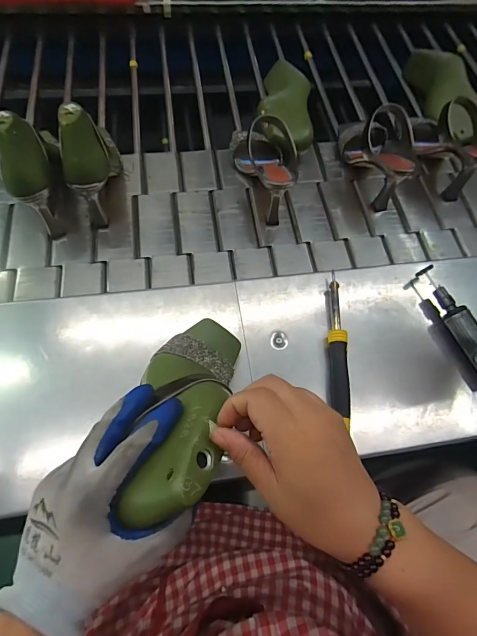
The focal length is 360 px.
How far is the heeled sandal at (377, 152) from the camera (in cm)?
63.2
